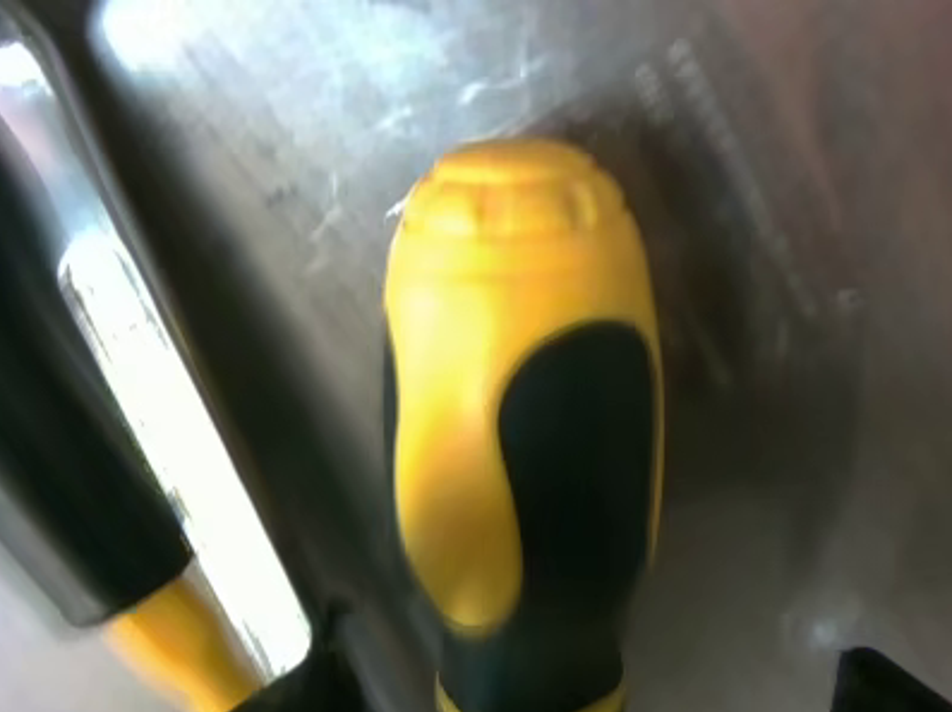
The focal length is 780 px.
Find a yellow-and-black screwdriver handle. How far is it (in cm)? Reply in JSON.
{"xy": [519, 308], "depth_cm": 7.4}
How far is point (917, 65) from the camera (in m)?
0.089
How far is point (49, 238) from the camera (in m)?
0.090
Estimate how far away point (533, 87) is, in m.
0.091
